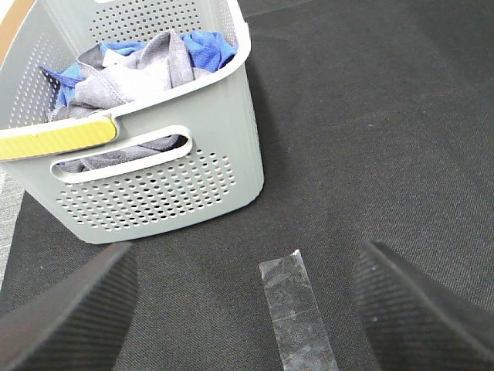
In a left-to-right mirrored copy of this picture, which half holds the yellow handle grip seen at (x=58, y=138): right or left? Right.
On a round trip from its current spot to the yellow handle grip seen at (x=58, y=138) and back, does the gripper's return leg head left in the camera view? No.
